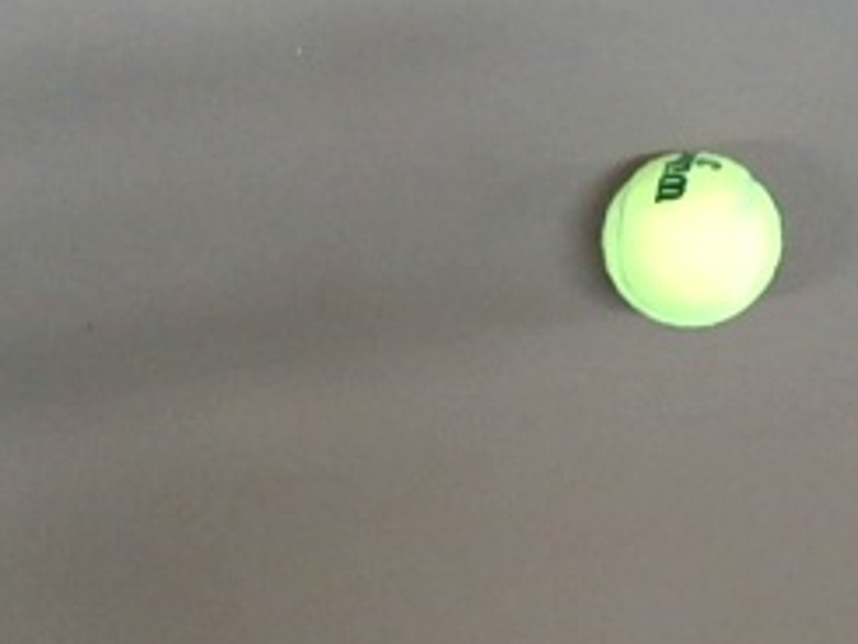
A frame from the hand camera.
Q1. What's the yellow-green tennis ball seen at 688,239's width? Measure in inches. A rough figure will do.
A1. 3 in

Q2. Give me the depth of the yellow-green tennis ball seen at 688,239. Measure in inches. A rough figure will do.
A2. 20 in

